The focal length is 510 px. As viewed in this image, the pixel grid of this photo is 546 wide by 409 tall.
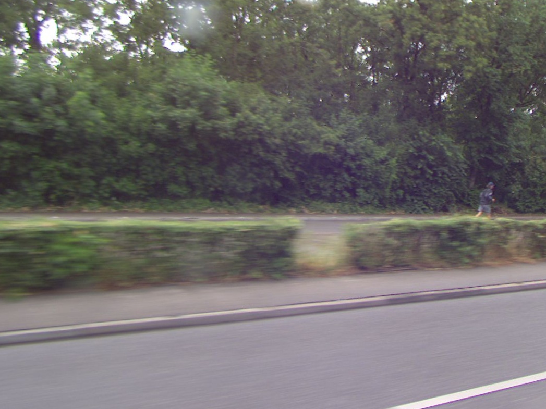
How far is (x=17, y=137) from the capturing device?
22.1 m

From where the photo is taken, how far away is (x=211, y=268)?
815 cm

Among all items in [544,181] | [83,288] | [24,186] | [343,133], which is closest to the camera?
[83,288]

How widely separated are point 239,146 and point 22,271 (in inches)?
739

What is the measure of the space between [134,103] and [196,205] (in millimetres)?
5211

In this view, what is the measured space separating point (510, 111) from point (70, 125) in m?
25.6

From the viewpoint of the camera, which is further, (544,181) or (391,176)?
(544,181)

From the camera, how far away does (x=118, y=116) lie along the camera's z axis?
23.4 metres

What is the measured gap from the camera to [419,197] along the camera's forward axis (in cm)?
3132

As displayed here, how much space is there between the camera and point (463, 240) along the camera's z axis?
10.1m

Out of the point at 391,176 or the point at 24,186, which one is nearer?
the point at 24,186

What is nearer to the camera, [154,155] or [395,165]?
[154,155]

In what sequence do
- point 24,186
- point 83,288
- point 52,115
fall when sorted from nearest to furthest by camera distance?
point 83,288, point 52,115, point 24,186

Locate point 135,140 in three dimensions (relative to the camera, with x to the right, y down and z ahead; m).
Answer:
(-5.79, -2.62, 23.05)

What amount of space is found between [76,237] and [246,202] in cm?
1981

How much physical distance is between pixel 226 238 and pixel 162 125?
16397mm

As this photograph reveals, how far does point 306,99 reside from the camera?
31466 millimetres

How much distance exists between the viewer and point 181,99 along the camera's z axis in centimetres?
2377

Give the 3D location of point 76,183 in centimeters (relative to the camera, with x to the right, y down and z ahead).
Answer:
(-884, -93, 2505)

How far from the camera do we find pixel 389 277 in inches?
335

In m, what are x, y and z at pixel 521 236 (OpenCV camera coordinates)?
(5.67, 0.72, 11.08)

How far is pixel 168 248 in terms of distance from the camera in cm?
785

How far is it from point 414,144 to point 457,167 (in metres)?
5.10
